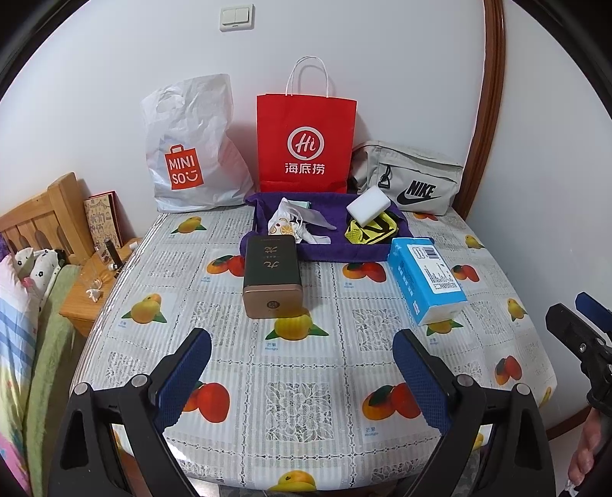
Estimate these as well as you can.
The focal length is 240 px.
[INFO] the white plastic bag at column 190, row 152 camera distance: 423 millimetres
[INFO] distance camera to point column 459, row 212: 781 millimetres
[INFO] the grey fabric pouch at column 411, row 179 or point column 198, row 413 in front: Point column 198, row 413
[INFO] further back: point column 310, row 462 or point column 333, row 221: Point column 333, row 221
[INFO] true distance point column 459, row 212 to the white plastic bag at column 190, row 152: 912 millimetres
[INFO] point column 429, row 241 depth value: 417 millimetres
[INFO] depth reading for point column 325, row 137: 511 millimetres
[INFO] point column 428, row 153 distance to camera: 603 millimetres
